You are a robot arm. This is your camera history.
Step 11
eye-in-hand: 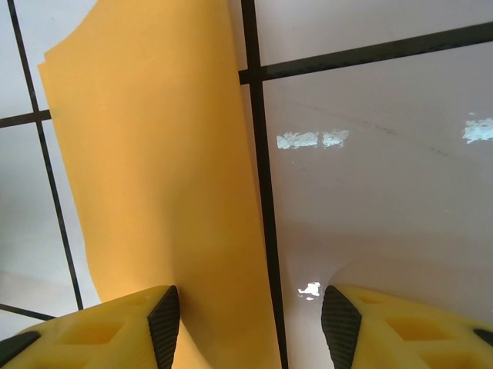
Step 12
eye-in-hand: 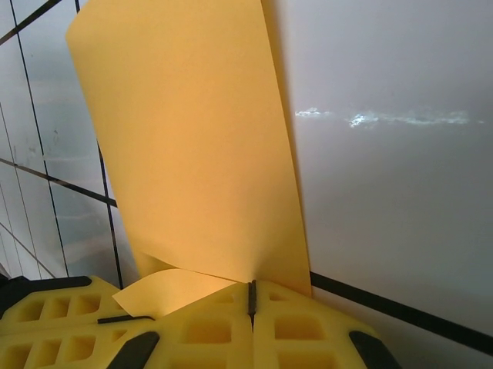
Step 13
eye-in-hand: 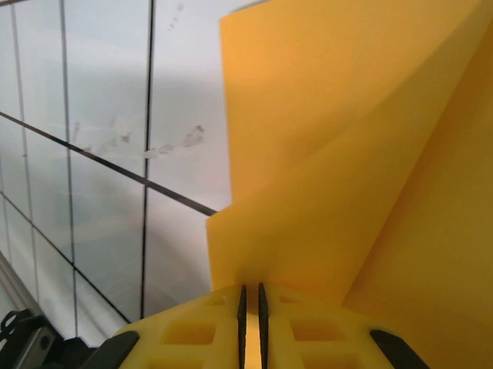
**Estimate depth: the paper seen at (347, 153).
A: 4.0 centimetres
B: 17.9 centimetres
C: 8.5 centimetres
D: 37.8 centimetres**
C

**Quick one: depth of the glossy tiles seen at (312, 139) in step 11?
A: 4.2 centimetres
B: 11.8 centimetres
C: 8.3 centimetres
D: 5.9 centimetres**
C

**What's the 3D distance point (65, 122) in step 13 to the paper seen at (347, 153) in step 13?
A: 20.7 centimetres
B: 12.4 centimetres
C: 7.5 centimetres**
A

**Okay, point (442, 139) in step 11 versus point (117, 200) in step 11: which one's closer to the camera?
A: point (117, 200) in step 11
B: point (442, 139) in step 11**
B

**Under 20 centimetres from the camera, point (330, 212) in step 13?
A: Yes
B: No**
A

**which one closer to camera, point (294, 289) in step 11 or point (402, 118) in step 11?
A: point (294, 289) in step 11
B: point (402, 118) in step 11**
B

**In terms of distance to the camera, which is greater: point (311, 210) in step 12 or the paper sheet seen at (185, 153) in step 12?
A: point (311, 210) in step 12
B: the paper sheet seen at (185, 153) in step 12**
B

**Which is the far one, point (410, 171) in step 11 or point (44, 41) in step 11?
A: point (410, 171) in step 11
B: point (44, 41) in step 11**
B

